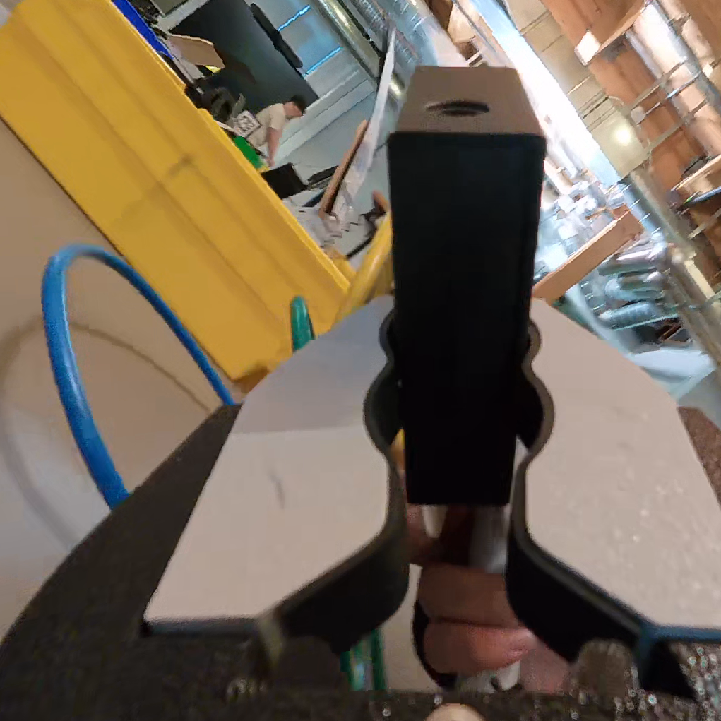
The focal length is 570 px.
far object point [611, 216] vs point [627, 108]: point [611, 216]
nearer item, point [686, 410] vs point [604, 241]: point [686, 410]
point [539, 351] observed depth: 102 mm
